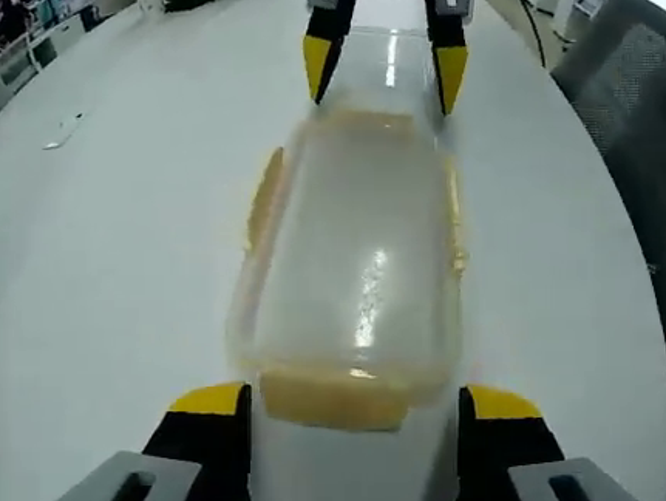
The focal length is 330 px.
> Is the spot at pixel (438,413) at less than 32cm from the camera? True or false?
True.
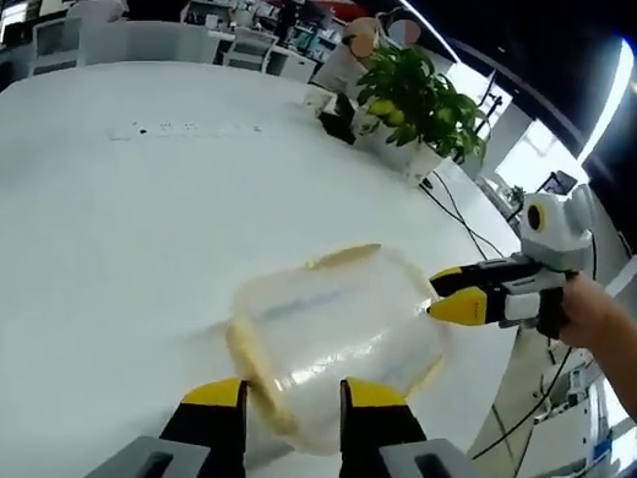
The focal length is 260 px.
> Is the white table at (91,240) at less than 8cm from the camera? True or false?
False.
